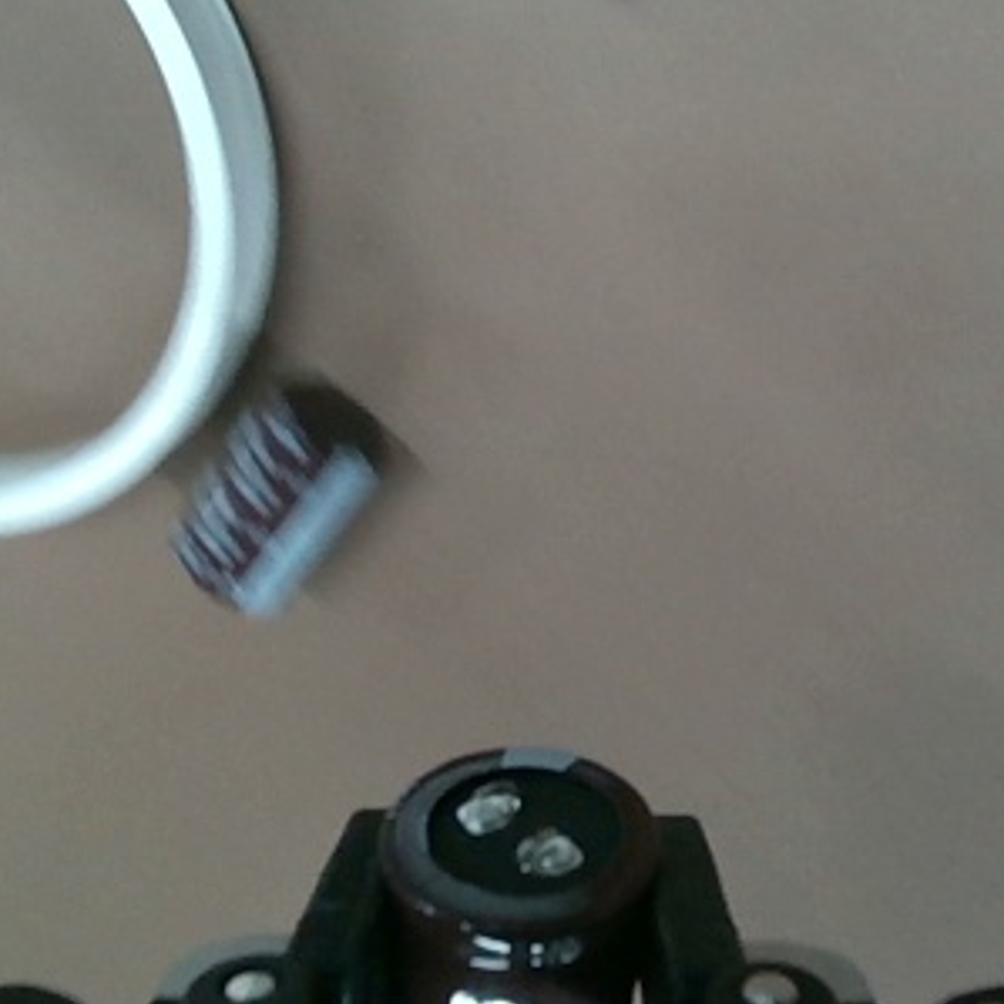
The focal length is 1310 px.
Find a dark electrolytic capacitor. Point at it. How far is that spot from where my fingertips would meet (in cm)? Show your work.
Where the fingertips would meet: pixel (526, 933), depth ≈ 16.4 cm
Dark electrolytic capacitor: pixel (297, 468), depth ≈ 27.3 cm
Ahead = object depth - fingertip depth = 27.3 - 16.4 = 10.9 cm
Right of the fingertips ≈ -5.5 cm
Down from the fingertips ≈ -5.6 cm
Distance = sqrt(ahead^2 + right^2 + down^2) = sqrt(10.9^2 + (-5.5)^2 + (-5.6)^2) = 13.4 cm
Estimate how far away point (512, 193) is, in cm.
27.3
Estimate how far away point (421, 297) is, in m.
0.285
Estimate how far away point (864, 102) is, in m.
0.255
